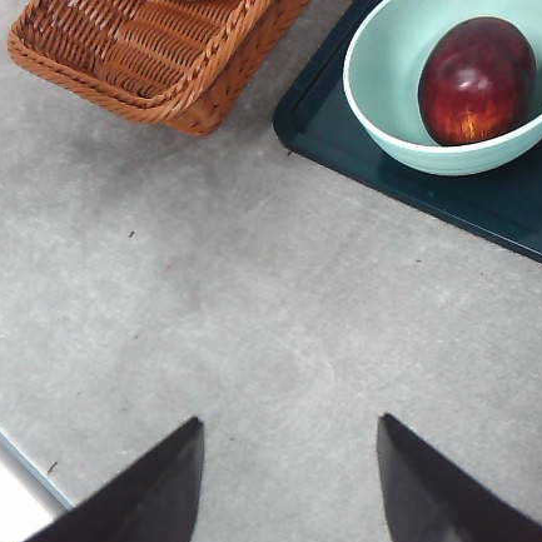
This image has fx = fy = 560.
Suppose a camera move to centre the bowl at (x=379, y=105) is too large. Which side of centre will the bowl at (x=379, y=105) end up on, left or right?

left

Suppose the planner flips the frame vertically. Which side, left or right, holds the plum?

right

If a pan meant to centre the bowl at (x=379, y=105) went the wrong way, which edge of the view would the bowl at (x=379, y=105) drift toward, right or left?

right

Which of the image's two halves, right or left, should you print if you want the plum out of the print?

left

